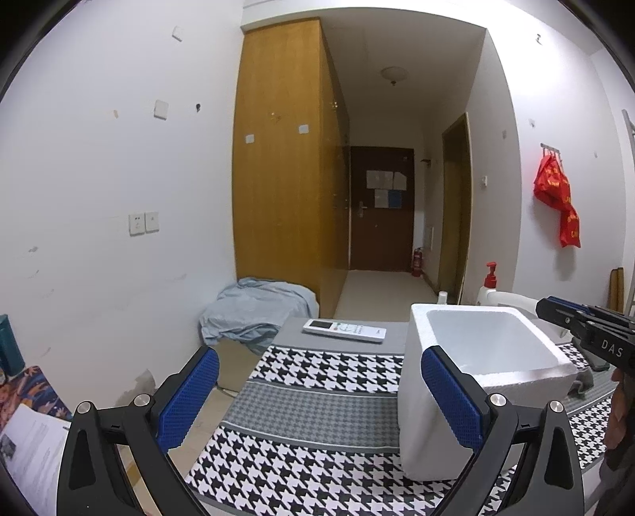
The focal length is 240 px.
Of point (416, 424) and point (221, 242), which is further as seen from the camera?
point (221, 242)

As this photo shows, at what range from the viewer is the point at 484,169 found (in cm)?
149.8

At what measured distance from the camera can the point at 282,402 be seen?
0.348 m

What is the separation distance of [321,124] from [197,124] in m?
0.747

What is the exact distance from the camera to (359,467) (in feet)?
0.748

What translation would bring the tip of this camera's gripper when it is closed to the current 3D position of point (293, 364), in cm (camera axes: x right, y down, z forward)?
(-4.8, 13.6, 32.1)

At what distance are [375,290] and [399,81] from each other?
2.630 meters

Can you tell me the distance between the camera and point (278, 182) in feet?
4.631

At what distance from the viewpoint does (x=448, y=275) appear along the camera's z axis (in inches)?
105.30

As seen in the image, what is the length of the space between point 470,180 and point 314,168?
150.3 cm

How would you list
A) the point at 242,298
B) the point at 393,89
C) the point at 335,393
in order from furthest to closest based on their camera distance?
1. the point at 393,89
2. the point at 242,298
3. the point at 335,393

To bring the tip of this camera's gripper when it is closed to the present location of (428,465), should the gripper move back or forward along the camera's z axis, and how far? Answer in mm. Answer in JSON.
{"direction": "forward", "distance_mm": 50}

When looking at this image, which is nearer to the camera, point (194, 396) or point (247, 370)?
point (194, 396)

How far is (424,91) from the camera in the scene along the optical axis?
6.938 feet

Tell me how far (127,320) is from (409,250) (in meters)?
3.843

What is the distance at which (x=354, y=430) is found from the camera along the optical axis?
29.1cm

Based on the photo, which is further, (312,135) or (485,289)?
(312,135)

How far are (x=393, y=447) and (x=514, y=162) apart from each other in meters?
1.695

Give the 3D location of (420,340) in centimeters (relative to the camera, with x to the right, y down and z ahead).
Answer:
(10.4, 6.6, 23.1)

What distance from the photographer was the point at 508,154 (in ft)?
3.595

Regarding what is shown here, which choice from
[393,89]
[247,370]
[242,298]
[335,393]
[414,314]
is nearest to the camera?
[414,314]

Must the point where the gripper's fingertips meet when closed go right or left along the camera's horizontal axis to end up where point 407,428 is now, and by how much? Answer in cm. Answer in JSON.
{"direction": "right", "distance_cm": 9.8}

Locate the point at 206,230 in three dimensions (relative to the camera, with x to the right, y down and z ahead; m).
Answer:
(-0.630, -0.256, 1.254)

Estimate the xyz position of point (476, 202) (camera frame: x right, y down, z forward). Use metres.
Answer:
(1.353, -0.635, 1.717)

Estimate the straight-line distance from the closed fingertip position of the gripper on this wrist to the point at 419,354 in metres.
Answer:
0.142

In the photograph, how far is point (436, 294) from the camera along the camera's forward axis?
285.7 cm

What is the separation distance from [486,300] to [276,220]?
50.89 inches
